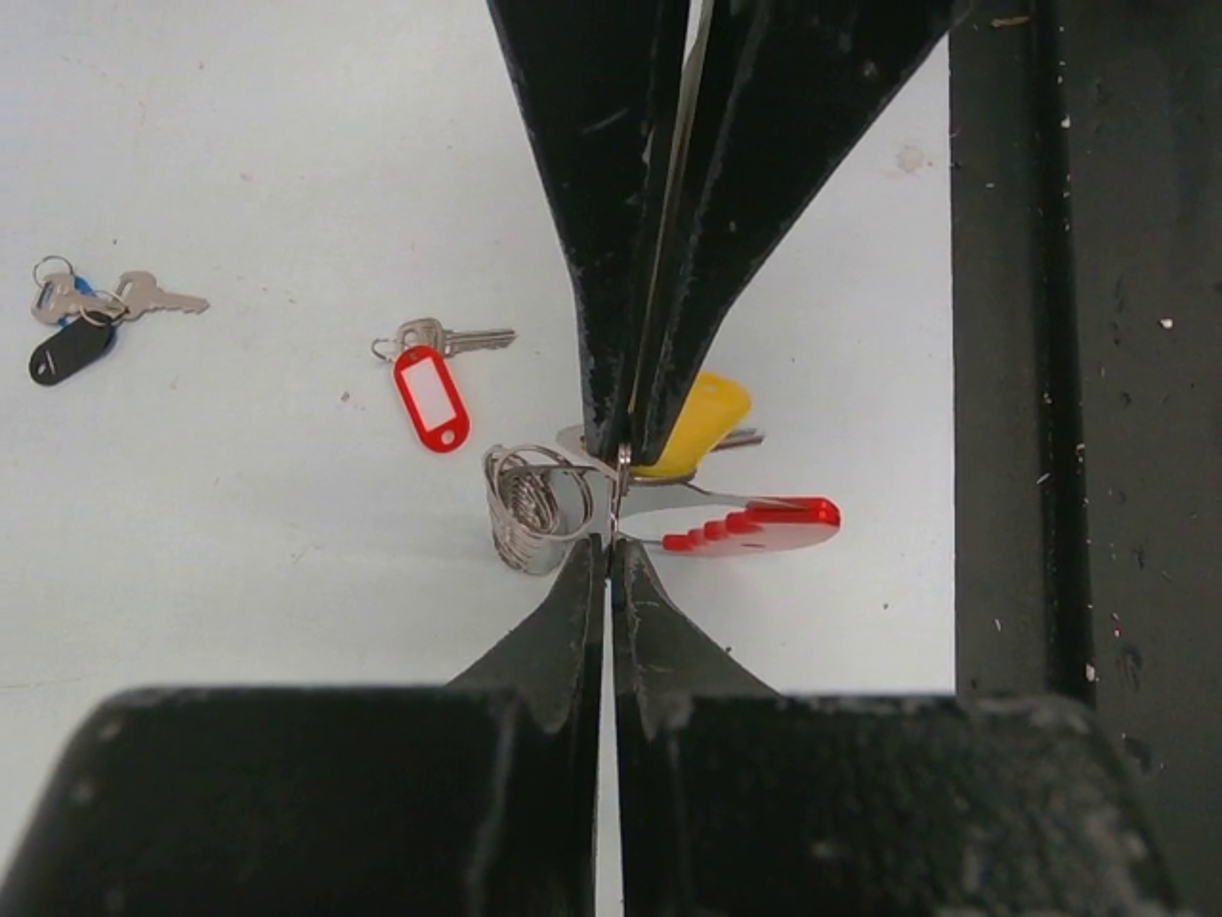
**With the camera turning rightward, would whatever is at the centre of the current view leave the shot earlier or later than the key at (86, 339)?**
later

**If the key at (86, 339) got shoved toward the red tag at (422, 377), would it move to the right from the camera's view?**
yes

